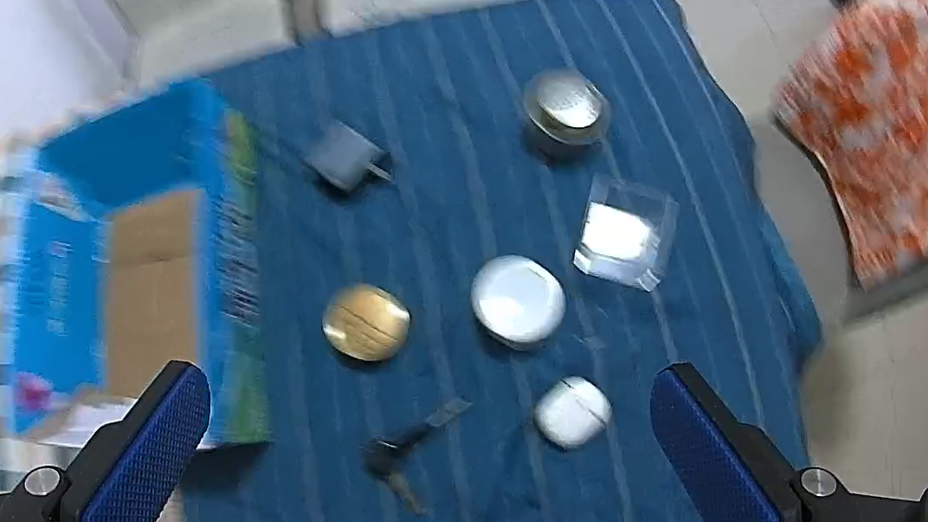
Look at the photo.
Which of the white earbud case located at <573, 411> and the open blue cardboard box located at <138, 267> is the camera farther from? The open blue cardboard box
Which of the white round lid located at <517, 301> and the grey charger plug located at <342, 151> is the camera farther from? The grey charger plug
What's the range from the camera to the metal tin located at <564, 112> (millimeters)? 442 millimeters
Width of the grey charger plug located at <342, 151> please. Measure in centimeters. 7.0 centimeters
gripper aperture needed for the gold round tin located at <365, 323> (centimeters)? 7.2 centimeters
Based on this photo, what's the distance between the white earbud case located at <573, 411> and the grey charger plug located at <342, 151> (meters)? 0.308 meters
